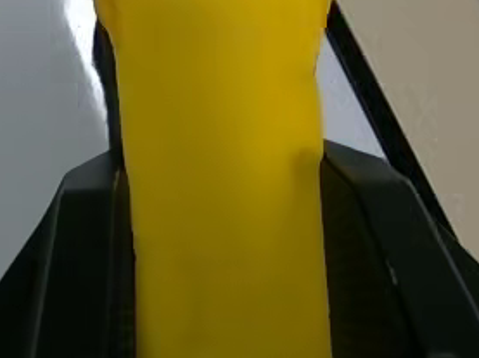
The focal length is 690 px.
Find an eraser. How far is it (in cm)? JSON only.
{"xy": [222, 196], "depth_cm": 8.7}
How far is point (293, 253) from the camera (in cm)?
8.7
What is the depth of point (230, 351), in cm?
8.5
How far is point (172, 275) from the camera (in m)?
0.09
